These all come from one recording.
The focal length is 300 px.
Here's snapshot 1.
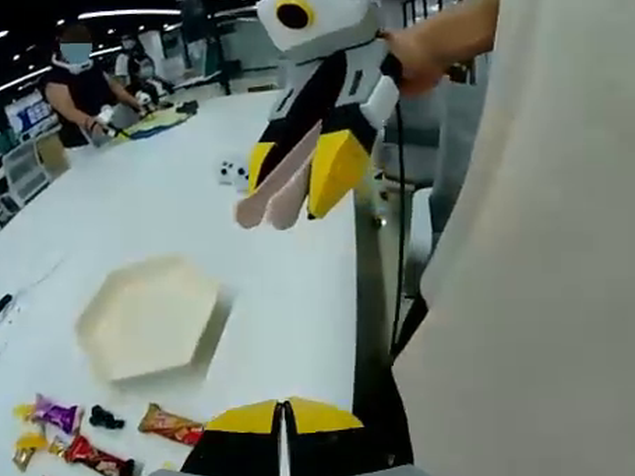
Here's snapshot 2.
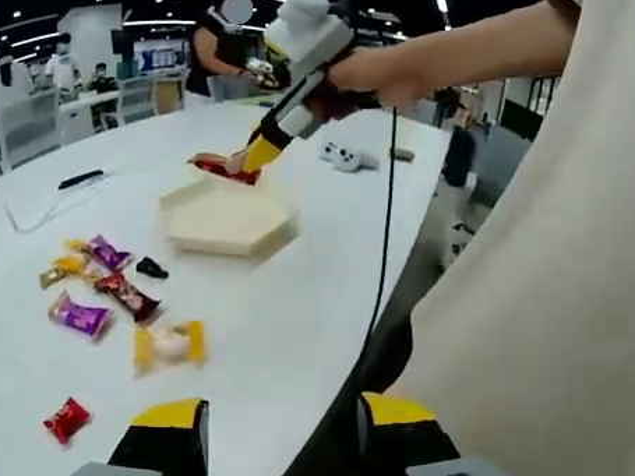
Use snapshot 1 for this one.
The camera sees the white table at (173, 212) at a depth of 55.7 cm.
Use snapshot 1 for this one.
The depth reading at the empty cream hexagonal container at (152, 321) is 33.5 cm.
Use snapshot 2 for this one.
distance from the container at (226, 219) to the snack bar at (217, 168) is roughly 13.8 cm
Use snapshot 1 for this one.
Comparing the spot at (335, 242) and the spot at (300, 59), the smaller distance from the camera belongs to the spot at (300, 59).
